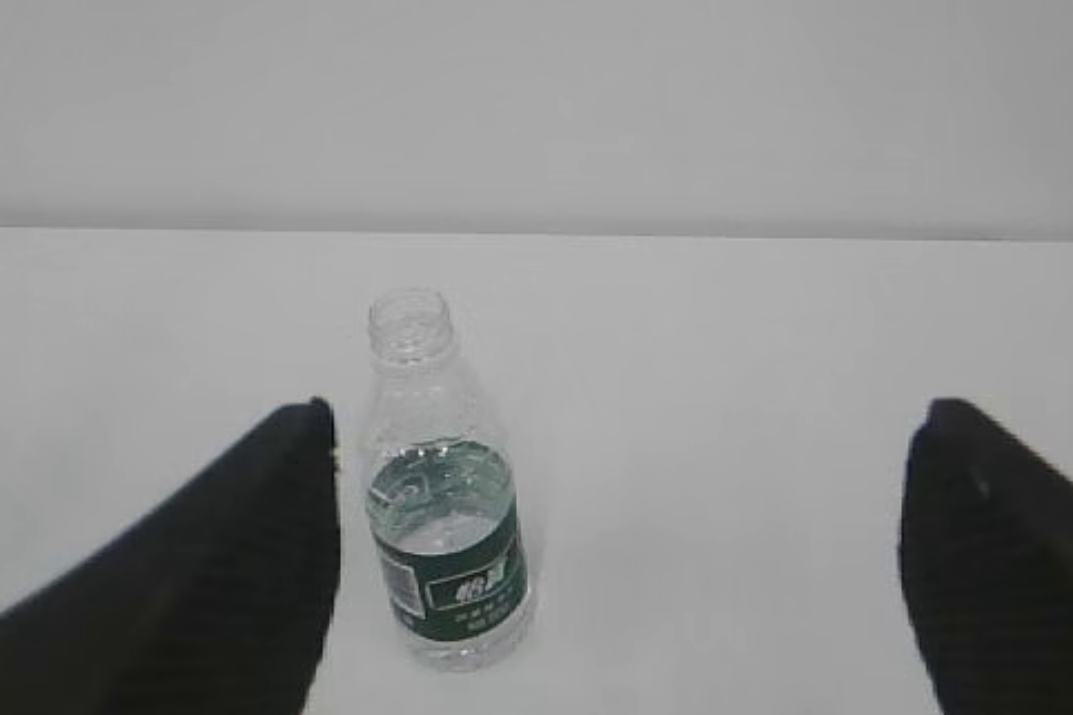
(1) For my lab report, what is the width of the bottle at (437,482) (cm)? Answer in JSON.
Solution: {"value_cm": 5.5}
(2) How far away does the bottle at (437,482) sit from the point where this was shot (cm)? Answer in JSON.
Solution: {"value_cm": 41.0}
